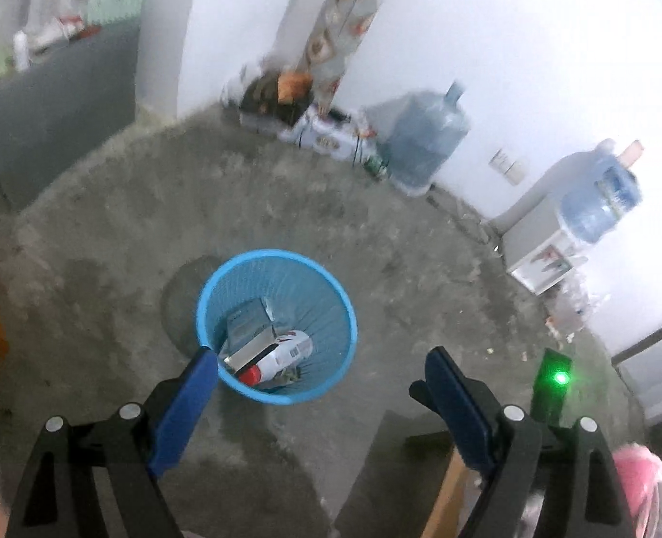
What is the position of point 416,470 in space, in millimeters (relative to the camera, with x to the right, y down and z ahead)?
(212, 483, 571)

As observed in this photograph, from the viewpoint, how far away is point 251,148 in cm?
93.2

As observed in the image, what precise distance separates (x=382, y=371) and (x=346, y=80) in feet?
3.652

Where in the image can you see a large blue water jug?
[423,139]

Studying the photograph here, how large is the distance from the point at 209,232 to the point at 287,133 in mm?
516

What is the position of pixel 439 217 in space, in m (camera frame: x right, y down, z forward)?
(0.442, -0.207, 1.136)

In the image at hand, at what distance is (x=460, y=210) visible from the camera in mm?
1243

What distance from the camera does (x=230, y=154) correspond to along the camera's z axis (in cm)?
88.0

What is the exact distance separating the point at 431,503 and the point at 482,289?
2.507 ft

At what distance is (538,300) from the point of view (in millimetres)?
1184

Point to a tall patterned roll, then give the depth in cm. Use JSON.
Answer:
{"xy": [346, 23], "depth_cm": 76.9}

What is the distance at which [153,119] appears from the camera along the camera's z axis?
84.3cm

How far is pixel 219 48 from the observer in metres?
0.808

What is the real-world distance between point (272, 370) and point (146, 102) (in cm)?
108.1

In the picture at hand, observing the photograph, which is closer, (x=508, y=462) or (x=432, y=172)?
(x=508, y=462)

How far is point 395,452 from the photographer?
22.97 inches

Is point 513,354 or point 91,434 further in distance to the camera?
point 513,354

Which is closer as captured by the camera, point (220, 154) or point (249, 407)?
point (249, 407)

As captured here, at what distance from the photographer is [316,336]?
1.803 feet

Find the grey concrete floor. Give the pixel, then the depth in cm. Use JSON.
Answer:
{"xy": [413, 264], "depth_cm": 92.3}
